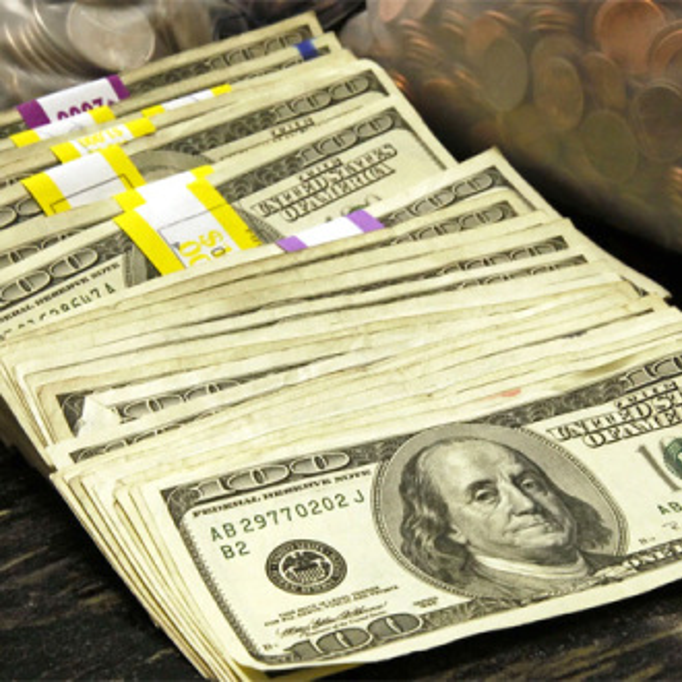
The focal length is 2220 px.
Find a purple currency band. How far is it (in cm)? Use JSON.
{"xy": [40, 114], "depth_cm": 65.4}
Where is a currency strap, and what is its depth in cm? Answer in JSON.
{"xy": [184, 224], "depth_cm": 61.0}
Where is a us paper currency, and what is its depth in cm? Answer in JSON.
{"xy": [302, 308], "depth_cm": 57.8}
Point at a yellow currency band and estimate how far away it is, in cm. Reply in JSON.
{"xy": [166, 251], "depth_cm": 60.3}
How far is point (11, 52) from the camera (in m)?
0.66
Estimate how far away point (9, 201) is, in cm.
60.7
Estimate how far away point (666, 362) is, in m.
0.55
